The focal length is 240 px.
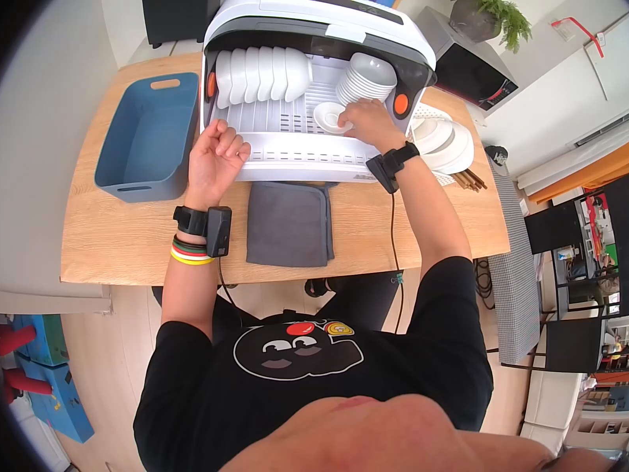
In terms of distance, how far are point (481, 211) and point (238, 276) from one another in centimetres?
64.8

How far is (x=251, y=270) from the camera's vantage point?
0.393m

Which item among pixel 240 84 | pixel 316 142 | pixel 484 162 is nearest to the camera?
pixel 240 84

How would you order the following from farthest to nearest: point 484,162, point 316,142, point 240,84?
point 484,162 → point 316,142 → point 240,84

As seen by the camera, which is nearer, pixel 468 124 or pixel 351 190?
pixel 351 190

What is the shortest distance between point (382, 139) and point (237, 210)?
0.271 m

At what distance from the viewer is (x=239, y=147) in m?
0.317

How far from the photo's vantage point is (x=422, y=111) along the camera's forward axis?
1.608ft

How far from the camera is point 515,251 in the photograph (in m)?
1.125

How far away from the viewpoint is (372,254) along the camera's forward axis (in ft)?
1.487

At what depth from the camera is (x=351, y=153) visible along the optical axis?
1.476 ft

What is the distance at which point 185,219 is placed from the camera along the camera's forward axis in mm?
303

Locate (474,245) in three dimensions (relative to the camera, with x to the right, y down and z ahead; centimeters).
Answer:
(41.7, 2.6, 53.0)

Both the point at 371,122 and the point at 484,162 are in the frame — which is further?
the point at 484,162

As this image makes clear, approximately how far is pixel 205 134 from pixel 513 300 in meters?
1.695

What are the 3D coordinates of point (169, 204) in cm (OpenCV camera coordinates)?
(-26.8, -5.7, 38.3)

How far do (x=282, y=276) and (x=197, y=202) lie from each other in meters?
0.188

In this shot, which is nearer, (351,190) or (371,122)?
(371,122)

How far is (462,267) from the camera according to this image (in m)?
0.272

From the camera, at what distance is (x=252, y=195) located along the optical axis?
16.34 inches

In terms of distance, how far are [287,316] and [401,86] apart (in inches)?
20.50

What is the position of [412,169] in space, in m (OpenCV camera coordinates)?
(0.142, -0.098, 0.324)

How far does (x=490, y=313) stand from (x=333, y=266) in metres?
1.968
